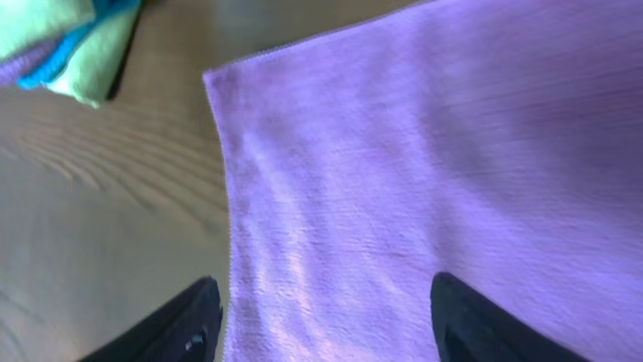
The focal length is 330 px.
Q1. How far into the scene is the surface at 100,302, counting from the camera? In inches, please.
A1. 13

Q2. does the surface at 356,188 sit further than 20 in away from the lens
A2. No.

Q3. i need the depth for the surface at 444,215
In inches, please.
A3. 7

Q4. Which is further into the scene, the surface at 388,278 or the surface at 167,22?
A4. surface at 167,22

